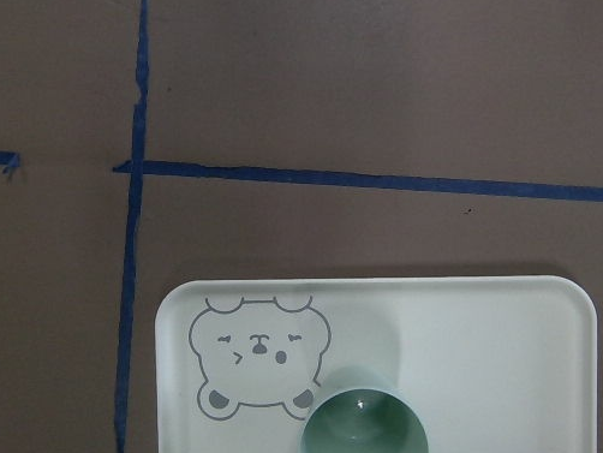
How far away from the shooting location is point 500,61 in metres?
0.39

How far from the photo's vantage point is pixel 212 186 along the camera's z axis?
0.40 meters

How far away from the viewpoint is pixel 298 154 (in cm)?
39.8

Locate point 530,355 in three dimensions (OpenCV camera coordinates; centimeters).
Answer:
(16.1, 9.0, 39.2)

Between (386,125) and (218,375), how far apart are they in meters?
0.22

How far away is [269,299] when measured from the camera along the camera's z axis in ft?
1.31

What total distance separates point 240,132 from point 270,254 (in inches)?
3.55

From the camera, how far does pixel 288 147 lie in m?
0.40

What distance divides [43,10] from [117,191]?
0.470ft

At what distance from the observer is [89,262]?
408mm

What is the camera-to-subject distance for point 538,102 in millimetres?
389

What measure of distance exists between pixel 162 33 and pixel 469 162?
238mm

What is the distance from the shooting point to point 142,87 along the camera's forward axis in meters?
0.40

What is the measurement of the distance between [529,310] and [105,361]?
12.11 inches

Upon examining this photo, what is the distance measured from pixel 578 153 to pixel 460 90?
3.65 inches

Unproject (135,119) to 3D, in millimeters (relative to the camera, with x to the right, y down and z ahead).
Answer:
(-121, -78, 403)

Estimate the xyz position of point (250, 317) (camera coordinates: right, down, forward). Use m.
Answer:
(-0.037, 0.066, 0.401)

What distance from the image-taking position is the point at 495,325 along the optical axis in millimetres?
393
